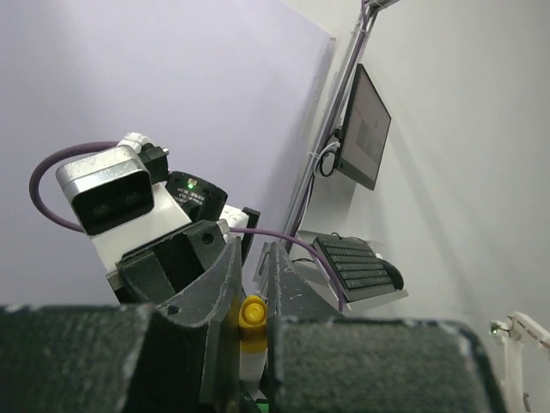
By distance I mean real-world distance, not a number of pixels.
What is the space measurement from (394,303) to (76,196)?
1.15 metres

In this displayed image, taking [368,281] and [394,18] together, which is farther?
[394,18]

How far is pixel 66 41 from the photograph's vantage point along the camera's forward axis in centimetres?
60.4

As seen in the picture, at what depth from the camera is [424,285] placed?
117.6 cm

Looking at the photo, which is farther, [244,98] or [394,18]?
[394,18]

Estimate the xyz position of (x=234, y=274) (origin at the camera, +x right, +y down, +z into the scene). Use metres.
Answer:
(-0.012, 0.020, 0.102)

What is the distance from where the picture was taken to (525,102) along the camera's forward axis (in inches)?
46.53

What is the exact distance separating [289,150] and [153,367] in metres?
0.81

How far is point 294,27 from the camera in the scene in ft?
2.54

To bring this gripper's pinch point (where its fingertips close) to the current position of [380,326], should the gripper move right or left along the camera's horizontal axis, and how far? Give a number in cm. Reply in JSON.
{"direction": "right", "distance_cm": 1.6}

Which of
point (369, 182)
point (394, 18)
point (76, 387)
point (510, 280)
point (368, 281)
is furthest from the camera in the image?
point (510, 280)

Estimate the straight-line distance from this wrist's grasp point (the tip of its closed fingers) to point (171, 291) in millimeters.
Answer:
66

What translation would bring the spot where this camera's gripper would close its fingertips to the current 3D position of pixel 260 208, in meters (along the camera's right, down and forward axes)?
(-0.026, -0.018, 0.673)

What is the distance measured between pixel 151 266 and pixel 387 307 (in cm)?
109.9

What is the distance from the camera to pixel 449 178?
1.10m

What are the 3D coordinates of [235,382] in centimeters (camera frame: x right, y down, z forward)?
(-0.8, 3.5, 6.8)

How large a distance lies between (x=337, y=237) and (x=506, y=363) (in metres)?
0.63

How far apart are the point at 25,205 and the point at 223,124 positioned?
1.373 ft

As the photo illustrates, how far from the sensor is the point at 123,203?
0.613ft

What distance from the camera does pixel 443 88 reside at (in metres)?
1.01

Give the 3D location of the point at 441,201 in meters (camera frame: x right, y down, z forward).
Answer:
(0.555, -0.023, 1.108)

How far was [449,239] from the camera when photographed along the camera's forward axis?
1.17 m

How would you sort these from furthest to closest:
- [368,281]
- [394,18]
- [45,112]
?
[394,18], [368,281], [45,112]

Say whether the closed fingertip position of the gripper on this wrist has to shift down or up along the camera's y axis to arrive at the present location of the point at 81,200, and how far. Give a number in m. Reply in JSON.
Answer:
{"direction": "up", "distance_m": 0.022}

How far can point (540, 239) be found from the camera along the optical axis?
1355 millimetres

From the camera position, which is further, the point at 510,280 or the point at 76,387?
the point at 510,280

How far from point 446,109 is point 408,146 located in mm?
177
